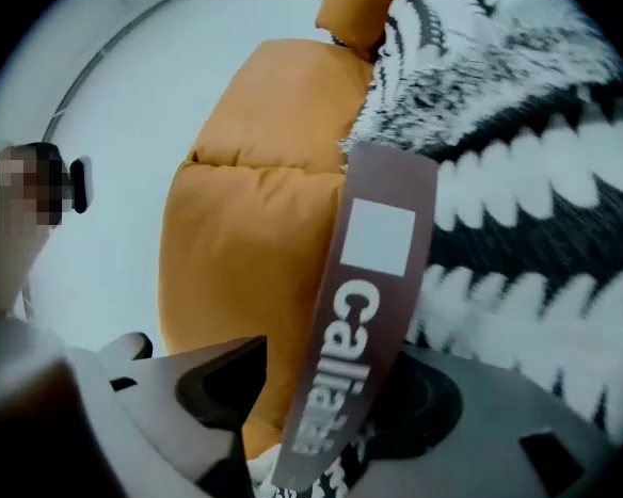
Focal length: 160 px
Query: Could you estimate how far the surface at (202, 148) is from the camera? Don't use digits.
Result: Ten inches.
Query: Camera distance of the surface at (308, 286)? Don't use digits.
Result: Seven inches.
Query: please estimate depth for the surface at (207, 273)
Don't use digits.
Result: Eight inches.
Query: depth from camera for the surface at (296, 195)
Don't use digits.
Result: Eight inches.
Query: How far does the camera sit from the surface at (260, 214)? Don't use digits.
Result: Eight inches.
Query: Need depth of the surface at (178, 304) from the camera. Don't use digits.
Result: Eight inches.
